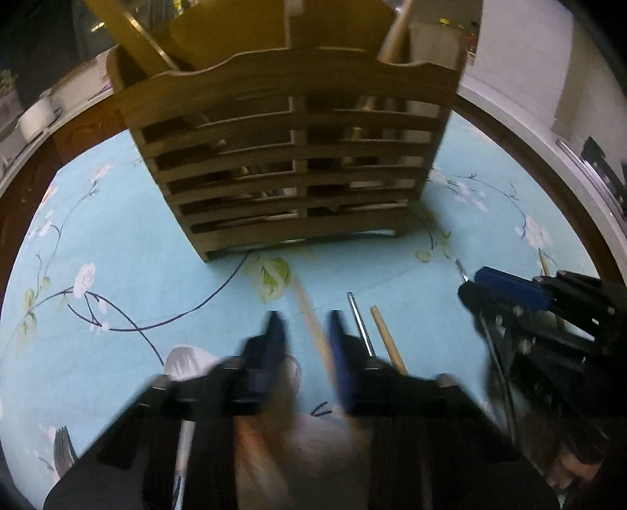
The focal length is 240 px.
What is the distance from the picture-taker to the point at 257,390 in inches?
2.77

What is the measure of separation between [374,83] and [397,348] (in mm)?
125

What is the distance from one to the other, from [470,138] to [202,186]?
363 millimetres

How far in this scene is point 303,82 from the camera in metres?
0.071

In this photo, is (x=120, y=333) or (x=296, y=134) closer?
(x=296, y=134)

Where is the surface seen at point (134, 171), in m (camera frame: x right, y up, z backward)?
(-0.194, 0.101, -0.219)

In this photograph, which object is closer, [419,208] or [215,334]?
[215,334]

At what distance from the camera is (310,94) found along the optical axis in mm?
76

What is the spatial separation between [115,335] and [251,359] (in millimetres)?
107

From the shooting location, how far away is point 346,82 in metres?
0.072

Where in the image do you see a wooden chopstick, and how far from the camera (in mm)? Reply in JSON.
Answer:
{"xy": [314, 326], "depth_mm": 124}

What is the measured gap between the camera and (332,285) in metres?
0.137

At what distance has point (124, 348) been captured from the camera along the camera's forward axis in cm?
11.2

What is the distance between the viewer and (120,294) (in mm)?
133

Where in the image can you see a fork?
[65,451]

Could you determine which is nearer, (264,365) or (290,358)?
(264,365)

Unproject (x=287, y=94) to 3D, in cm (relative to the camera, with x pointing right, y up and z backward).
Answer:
(-0.5, 6.0, -7.4)

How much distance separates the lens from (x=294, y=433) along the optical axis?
0.093 m

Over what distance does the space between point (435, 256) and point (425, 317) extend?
0.046 metres

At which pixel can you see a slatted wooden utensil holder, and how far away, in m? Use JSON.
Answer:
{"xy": [294, 157], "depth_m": 0.099}
